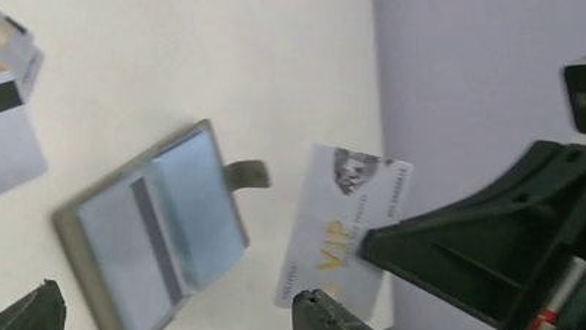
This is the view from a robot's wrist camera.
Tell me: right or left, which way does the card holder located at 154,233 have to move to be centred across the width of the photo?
Right
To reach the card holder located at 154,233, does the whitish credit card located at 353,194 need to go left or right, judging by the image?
Left
